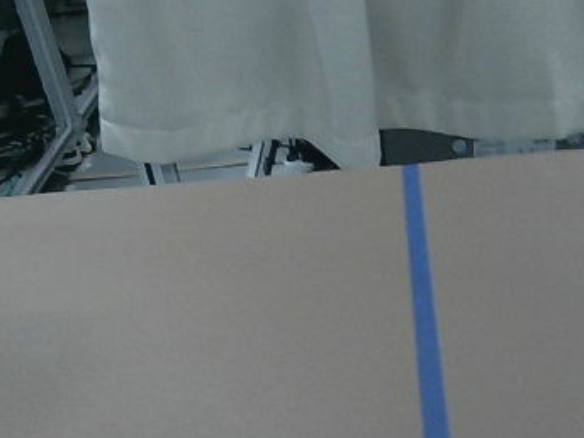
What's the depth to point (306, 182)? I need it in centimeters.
49.5 centimeters.

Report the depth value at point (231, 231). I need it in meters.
0.463 meters.

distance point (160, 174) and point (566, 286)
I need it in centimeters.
87.5 centimeters.

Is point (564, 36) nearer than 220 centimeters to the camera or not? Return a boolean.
True

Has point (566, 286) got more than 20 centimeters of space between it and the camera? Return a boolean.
True

